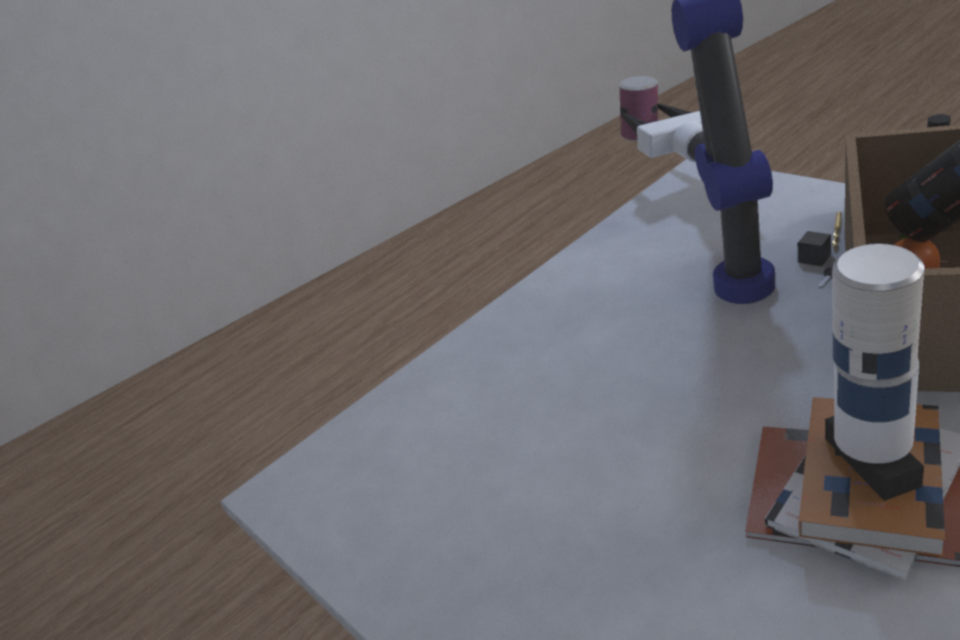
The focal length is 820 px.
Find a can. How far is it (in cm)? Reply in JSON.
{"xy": [876, 311], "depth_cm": 72.6}
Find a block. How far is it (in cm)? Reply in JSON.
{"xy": [814, 248], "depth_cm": 125.0}
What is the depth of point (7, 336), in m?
2.902
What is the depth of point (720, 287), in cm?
123.6
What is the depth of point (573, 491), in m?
1.007
